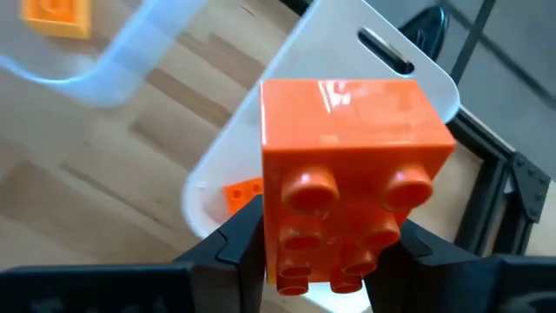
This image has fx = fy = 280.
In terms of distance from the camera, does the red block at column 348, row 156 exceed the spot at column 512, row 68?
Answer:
no
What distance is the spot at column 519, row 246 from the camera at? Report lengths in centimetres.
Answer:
31.4 centimetres
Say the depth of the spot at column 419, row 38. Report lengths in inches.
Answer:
11.6 inches
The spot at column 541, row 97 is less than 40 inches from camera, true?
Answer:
no
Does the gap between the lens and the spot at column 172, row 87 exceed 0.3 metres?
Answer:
no
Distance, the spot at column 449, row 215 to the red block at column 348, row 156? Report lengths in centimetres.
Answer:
32.0 centimetres
